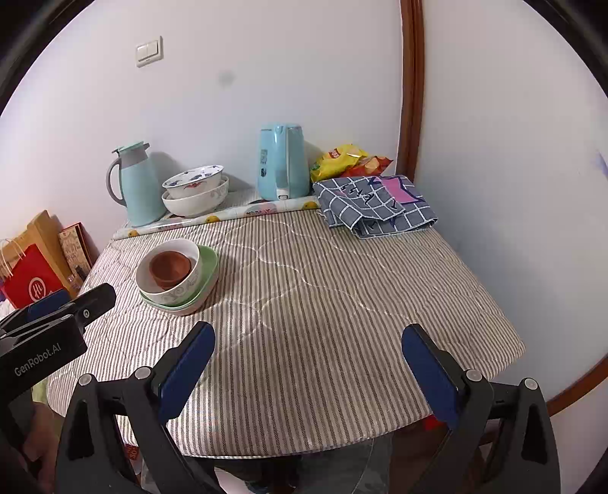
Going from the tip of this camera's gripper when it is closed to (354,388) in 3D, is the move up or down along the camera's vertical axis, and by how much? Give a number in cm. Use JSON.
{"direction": "down", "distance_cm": 12.4}

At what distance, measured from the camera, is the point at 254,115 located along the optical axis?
580mm

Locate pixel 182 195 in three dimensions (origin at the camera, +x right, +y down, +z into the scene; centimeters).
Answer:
(-31.3, -15.8, 50.7)

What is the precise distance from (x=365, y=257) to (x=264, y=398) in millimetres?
310

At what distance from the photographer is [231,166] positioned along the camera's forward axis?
658 mm

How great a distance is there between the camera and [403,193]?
1.785ft

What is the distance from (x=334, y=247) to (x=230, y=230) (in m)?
0.24

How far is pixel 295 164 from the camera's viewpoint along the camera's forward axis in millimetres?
555

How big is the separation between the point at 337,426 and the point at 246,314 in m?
0.21

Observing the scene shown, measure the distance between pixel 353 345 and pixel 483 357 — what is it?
0.702ft

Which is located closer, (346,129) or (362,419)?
(362,419)

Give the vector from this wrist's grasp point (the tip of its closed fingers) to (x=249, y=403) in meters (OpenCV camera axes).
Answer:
(-0.073, 0.139, 0.109)

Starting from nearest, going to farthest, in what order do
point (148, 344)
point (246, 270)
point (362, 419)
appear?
point (362, 419) < point (148, 344) < point (246, 270)

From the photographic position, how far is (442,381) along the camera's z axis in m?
0.07

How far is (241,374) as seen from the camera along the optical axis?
269 mm

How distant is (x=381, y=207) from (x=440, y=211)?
0.27 m

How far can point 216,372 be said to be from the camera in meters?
0.27

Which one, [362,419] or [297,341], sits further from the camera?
[297,341]

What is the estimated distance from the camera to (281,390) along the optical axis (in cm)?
25.4

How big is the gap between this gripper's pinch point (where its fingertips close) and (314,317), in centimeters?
21.5

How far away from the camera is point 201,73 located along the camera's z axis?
45.8cm

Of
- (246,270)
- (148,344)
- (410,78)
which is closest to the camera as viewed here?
(148,344)

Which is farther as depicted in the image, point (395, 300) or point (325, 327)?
point (395, 300)

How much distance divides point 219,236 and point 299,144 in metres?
0.30

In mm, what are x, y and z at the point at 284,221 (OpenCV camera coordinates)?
(-58, -88, 546)

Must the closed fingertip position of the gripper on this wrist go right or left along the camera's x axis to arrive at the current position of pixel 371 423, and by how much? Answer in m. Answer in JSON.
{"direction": "right", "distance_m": 0.072}

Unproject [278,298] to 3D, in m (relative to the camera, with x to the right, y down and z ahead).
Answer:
(-0.048, 0.063, 0.368)
